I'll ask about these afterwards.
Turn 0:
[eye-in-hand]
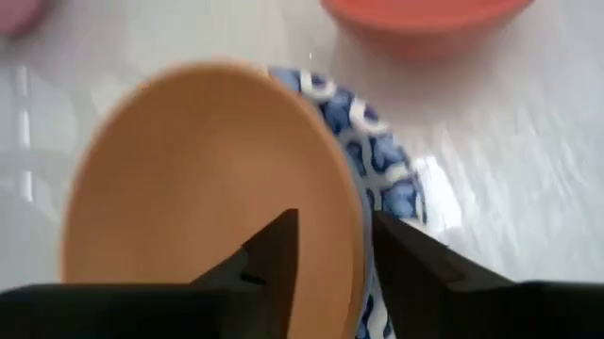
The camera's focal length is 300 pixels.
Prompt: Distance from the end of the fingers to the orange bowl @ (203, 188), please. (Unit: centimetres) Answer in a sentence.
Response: The Euclidean distance from the gripper fingertips to the orange bowl @ (203, 188) is 9.8 centimetres.

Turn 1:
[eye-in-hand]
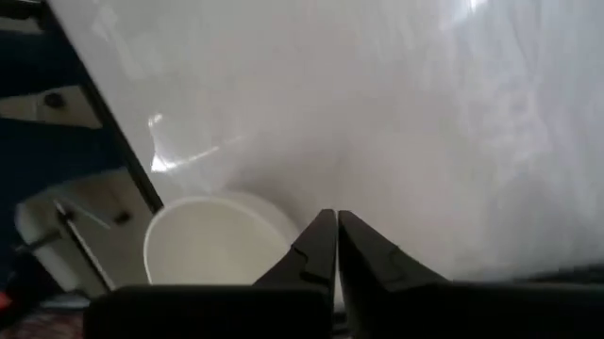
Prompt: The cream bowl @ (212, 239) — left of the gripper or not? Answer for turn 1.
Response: yep

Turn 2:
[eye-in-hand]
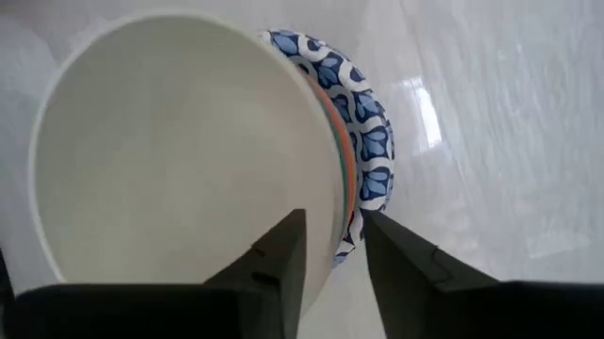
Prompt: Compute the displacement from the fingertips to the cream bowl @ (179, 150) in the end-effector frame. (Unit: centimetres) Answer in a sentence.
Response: My fingers reach the cream bowl @ (179, 150) once I move 9.0 centimetres left, 0.1 centimetres up and 8.8 centimetres forward.

